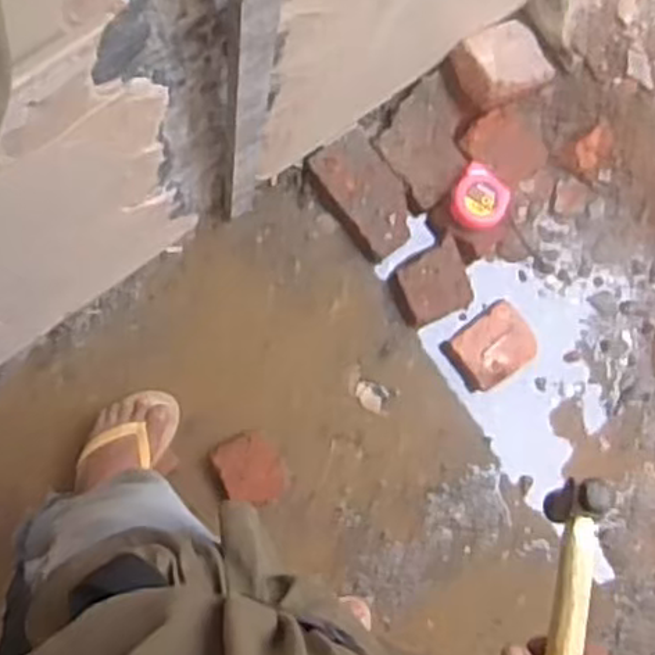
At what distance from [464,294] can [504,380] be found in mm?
147

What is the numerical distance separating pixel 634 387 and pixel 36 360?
3.063 feet

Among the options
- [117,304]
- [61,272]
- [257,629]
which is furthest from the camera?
[117,304]

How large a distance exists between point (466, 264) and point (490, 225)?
0.284 feet

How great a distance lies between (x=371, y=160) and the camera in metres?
1.38

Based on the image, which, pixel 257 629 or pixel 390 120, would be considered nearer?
pixel 257 629

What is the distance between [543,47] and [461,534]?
30.16 inches

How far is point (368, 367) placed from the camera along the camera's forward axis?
1.40 m

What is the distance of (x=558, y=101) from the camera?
143.7 centimetres

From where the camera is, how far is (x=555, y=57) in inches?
55.85

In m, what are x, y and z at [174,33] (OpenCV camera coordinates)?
(-0.120, -0.229, 0.706)

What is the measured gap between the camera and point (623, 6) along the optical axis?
4.625ft

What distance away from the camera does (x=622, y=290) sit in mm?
1454

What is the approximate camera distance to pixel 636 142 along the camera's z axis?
145.3cm

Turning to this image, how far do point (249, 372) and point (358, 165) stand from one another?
0.36 m

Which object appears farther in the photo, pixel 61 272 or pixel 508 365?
pixel 508 365

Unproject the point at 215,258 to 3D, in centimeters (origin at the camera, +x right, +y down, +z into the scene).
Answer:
(-17.1, -10.5, 137.5)

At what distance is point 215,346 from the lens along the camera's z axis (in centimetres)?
137.9

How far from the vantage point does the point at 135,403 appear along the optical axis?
1.30 m

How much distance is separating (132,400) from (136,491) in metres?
0.58

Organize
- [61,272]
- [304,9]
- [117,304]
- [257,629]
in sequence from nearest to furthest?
[257,629] → [304,9] → [61,272] → [117,304]

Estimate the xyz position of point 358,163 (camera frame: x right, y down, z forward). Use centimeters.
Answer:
(4.7, -25.0, 137.5)

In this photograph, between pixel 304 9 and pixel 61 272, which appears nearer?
pixel 304 9
